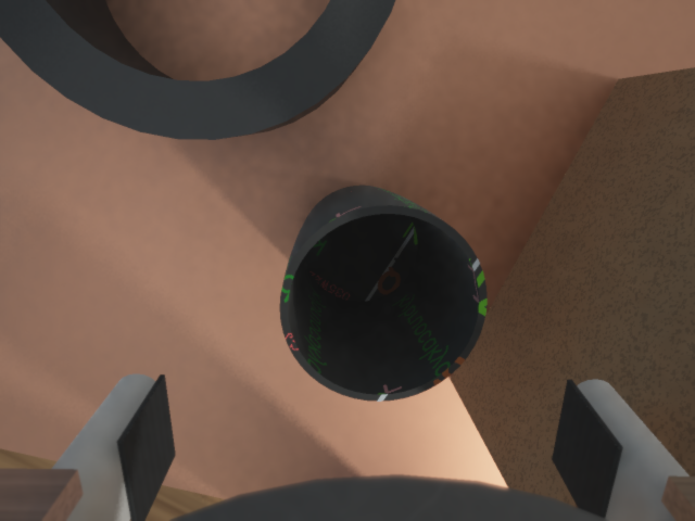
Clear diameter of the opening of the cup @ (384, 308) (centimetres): 4.7 cm
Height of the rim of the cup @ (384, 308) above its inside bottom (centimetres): 6.1 cm
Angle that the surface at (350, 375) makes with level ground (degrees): 89 degrees
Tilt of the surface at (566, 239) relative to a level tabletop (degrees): 90 degrees
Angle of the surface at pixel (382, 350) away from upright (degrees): 2 degrees
